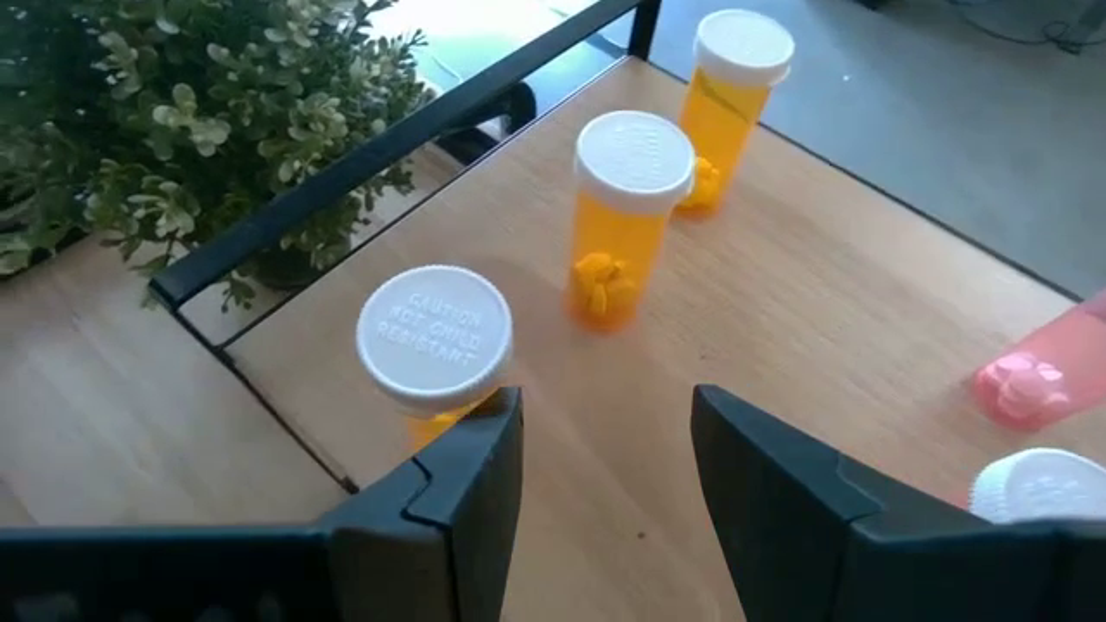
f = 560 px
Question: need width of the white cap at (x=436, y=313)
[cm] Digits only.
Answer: 2.5

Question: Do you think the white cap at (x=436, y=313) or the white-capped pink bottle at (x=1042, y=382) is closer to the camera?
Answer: white cap

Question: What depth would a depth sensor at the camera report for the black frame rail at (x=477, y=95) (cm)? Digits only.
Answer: 17.3

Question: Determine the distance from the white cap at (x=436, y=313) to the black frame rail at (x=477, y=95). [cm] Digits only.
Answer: 10.2

